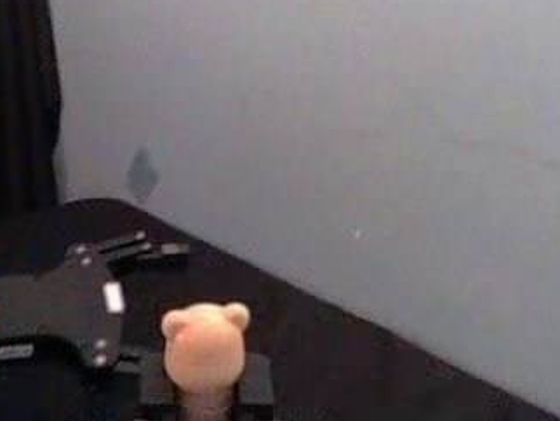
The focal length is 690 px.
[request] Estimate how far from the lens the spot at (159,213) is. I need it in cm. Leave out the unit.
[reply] 84.4
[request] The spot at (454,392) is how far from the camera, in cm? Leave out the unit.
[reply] 53.8
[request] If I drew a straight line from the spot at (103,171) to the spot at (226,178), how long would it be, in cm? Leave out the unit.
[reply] 26.3
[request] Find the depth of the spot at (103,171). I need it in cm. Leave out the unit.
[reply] 91.8
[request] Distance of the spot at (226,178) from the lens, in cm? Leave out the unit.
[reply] 73.1
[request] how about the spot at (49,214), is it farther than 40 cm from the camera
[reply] yes
